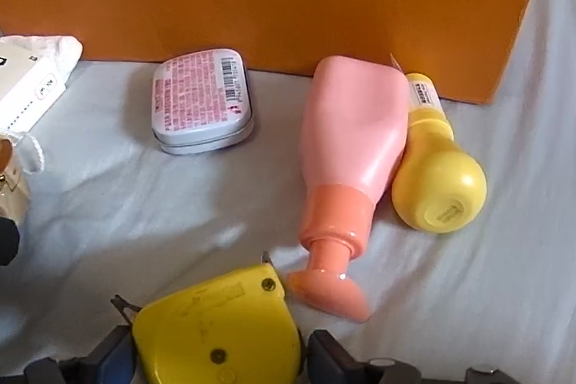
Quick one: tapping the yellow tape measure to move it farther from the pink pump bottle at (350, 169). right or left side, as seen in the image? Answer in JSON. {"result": "right"}
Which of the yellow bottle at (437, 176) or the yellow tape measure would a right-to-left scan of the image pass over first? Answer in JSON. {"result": "the yellow bottle"}
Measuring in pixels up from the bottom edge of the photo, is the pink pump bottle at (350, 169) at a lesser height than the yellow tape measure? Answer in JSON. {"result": "no"}
